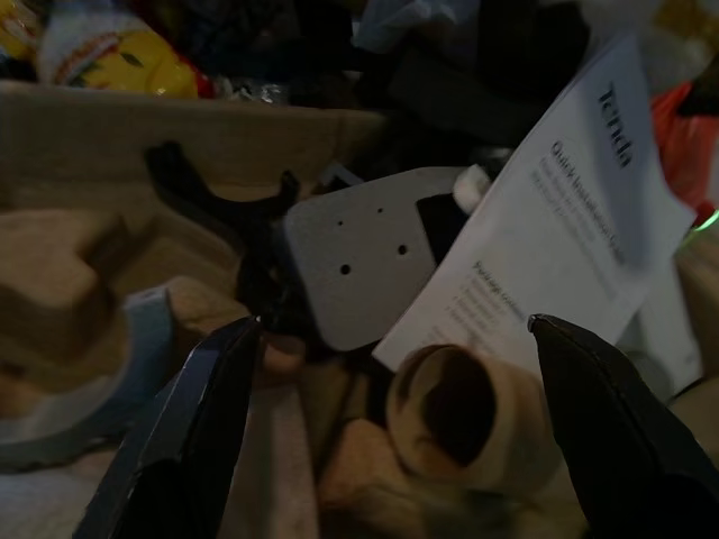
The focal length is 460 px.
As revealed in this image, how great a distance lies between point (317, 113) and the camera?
18.9 cm

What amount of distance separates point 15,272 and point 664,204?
24.3 centimetres

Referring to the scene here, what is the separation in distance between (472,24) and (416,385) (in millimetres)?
132

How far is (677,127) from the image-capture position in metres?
0.218

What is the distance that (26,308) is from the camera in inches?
4.55

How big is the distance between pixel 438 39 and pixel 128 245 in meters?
0.142

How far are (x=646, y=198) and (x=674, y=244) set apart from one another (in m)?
0.032

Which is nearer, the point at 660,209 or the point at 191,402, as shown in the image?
the point at 191,402

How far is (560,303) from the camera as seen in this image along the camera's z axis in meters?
0.166

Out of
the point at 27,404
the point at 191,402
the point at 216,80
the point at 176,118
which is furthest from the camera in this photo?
the point at 216,80

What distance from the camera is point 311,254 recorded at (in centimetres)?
13.2

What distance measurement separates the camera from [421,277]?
142mm

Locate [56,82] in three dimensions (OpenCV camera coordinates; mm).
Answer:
(-122, -73, 182)

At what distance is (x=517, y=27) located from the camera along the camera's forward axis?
0.158m

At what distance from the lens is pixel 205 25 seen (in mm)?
224

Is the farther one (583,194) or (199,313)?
(583,194)

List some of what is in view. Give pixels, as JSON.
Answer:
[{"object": "cardboard roll", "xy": [466, 416]}]

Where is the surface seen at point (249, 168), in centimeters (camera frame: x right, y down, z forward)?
(-4.4, -3.8, 18.1)
